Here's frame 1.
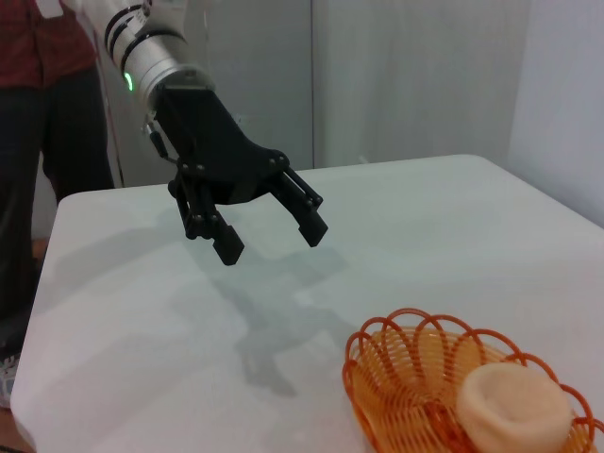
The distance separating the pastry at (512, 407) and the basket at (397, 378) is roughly 9 centimetres.
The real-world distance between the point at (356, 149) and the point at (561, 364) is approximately 131 centimetres.
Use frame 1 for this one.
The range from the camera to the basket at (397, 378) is 41 centimetres.
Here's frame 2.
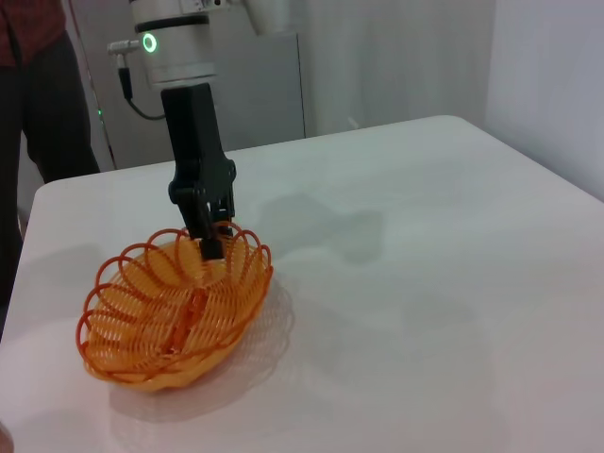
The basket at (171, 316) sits 46 centimetres from the camera.
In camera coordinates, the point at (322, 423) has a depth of 40 centimetres.
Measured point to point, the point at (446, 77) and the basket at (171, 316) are 80 centimetres apart.
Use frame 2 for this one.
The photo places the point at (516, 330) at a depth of 47 centimetres.
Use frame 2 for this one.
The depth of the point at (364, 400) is 41 centimetres.
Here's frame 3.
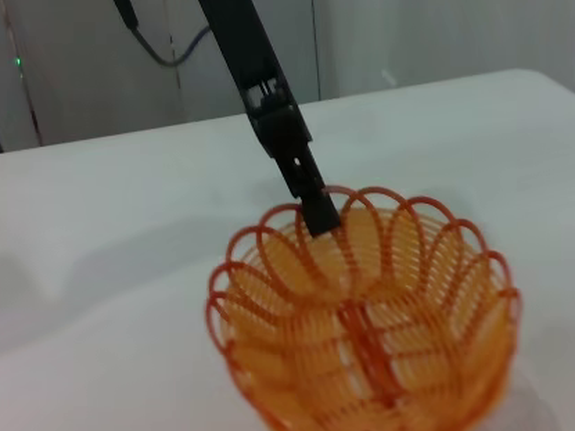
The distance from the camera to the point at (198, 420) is 46 centimetres.
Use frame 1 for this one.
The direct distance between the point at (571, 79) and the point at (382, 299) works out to 41 centimetres.
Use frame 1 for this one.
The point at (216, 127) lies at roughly 40 centimetres from the camera.
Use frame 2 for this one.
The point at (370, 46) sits 139 centimetres from the camera.
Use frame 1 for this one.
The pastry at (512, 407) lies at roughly 34 centimetres from the camera.
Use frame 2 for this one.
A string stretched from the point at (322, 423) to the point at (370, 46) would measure 116 centimetres.
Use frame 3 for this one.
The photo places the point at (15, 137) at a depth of 201 centimetres.
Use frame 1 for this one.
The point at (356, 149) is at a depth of 173 centimetres.
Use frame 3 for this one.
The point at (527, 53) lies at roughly 110 centimetres from the camera.
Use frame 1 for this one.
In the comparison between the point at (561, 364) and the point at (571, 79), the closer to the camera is the point at (561, 364).
